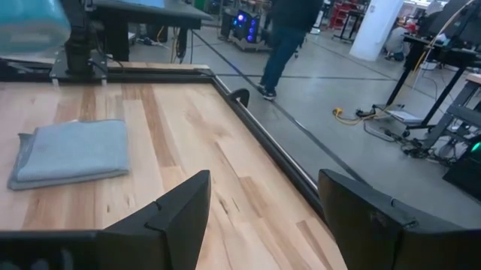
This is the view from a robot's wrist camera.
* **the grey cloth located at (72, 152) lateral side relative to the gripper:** left
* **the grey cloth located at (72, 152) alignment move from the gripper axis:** 11.3 in to the left and 4.3 in down
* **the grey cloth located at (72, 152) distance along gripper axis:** 10.5 in
